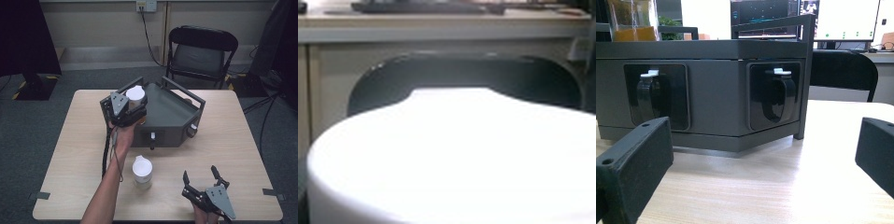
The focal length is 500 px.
Prompt: Determine the distance from the surface at (491, 33) to the surface at (394, 155).
Response: ~1.63 meters

Prompt: Which is closer to the camera if you compare the surface at (352, 190) and the surface at (491, 33)?
Response: the surface at (352, 190)

Prompt: What's the z-distance of the surface at (352, 22) from the camera?
Response: ~1.48 meters

Prompt: Work out how far the surface at (394, 155) is from the camera's viewpoint.
Response: ~0.08 meters

